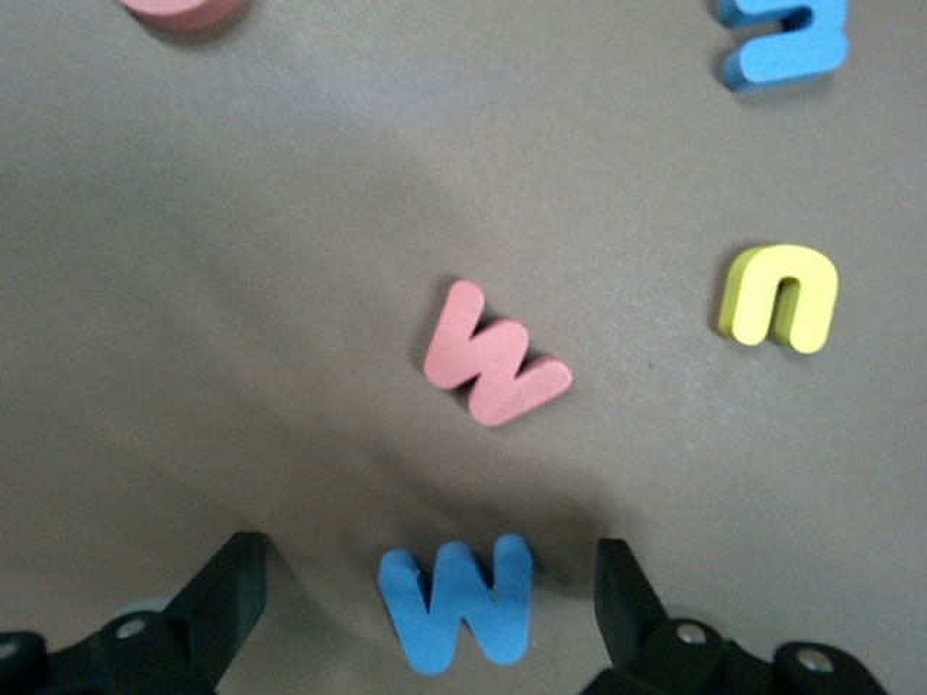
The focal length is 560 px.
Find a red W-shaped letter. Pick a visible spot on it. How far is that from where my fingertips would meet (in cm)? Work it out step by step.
Where the fingertips would meet: pixel (432, 565), depth ≈ 16.4 cm
Red W-shaped letter: pixel (461, 354), depth ≈ 12.9 cm
Forward = object depth − fingertip depth = 12.9 − 16.4 = -3.5 cm
Right of the fingertips ≈ 0.9 cm
Down from the fingertips ≈ -6.2 cm
Straight-line distance = √(forward² + right² + down²) = √((-3.5)² + 0.9² + (-6.2)²) = 7.2 cm
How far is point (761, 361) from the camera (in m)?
0.138
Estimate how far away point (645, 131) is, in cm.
12.9
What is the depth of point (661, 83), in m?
0.128
